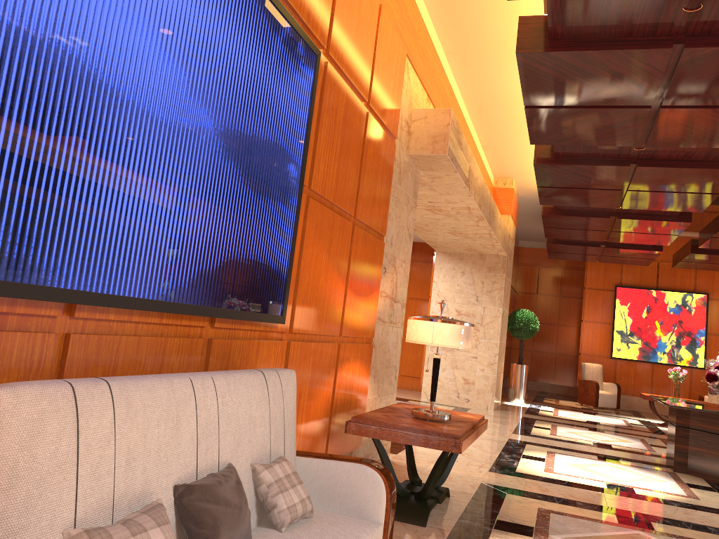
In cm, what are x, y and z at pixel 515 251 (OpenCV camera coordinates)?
(427, 19, 1702)

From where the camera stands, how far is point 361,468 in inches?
105

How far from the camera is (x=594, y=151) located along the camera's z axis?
22.5 ft

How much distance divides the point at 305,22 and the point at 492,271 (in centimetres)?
861

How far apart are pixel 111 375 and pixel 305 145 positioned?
1595 millimetres

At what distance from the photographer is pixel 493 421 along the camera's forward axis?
30.7ft

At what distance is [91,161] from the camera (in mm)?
1814

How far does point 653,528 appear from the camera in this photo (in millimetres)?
4401

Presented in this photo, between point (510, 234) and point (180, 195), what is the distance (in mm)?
9982

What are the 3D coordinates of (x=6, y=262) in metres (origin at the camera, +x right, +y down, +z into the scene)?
(-0.89, 0.05, 1.57)

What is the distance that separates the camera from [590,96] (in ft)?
17.0

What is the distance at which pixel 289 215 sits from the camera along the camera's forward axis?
3106 millimetres

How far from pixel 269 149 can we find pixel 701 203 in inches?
283

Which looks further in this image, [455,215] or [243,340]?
[455,215]

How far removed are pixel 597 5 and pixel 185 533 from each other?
381cm

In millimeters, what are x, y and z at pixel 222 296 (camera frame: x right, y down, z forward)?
(-564, 213, 2555)

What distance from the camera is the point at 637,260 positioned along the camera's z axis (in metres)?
13.3

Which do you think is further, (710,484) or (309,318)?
(710,484)

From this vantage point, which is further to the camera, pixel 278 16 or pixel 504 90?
pixel 504 90

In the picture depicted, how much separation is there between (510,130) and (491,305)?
357 cm

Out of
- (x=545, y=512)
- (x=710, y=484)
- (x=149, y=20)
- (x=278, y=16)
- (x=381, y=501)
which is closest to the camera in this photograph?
(x=149, y=20)

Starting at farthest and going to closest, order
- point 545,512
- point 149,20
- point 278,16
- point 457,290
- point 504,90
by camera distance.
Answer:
1. point 457,290
2. point 504,90
3. point 545,512
4. point 278,16
5. point 149,20

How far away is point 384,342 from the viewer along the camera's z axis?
5267 mm
